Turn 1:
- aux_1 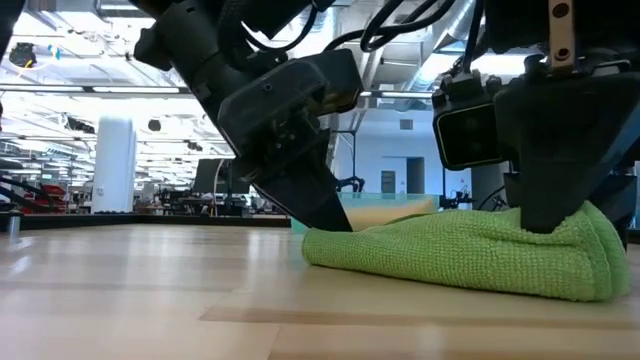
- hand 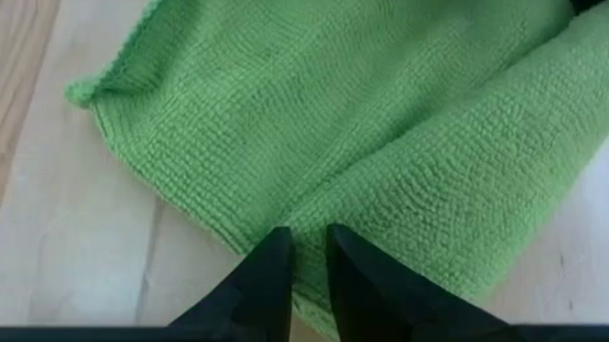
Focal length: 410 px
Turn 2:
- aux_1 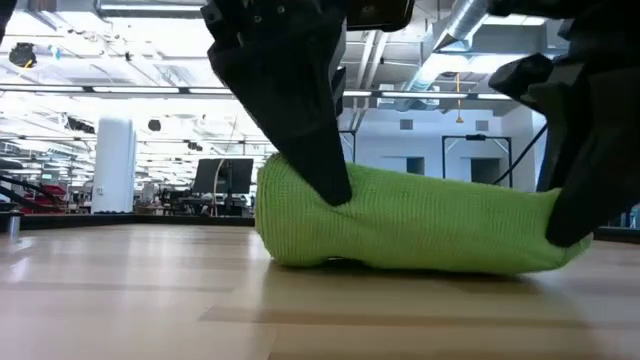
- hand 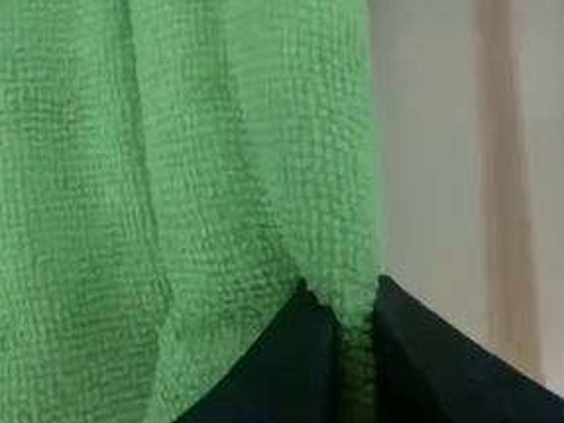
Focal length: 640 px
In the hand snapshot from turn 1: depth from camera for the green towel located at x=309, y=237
0.109 m or so.
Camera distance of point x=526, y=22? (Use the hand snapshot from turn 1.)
Its depth is about 0.148 m.
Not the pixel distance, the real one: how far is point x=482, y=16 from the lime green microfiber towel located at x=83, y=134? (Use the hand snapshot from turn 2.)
That's roughly 0.093 m.
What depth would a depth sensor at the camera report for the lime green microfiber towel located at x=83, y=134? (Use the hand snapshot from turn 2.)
Depth: 0.130 m.
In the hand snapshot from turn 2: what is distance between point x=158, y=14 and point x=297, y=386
About 0.083 m.
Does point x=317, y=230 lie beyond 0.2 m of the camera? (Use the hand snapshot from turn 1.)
No.
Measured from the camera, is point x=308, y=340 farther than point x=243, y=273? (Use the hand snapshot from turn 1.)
Yes.
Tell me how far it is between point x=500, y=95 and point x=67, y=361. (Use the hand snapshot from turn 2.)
0.110 m
